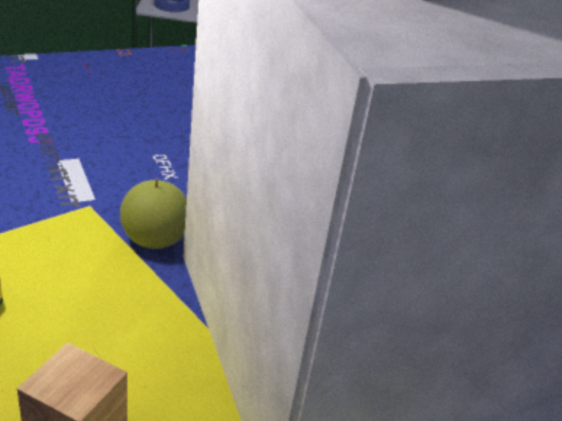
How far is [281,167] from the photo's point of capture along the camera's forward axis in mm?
479

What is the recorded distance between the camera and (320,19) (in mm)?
420

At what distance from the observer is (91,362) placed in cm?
58.3

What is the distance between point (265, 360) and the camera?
546mm

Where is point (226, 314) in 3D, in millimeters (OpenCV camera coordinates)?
(-47, 90, 644)

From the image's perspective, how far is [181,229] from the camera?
2.571 feet

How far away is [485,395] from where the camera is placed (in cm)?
55.1

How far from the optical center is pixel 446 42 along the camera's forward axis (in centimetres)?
41.5

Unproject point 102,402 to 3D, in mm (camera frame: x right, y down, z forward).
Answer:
(-136, 146, 556)

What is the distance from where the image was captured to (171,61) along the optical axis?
1.199 metres

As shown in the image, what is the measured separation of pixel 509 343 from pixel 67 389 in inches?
12.82
